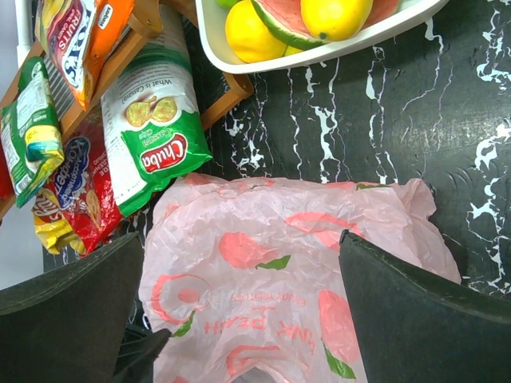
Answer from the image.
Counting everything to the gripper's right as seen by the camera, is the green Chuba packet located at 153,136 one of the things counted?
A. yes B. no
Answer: B. no
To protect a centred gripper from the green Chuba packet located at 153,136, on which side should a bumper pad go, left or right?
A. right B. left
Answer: B. left
